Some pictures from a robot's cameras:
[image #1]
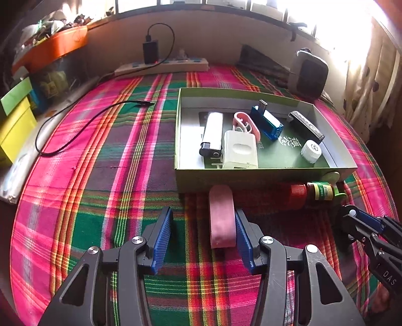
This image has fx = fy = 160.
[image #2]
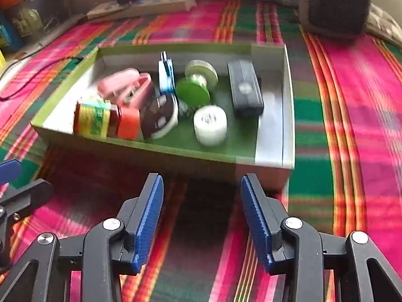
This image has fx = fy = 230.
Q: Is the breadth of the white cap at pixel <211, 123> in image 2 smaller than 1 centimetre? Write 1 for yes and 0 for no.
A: 0
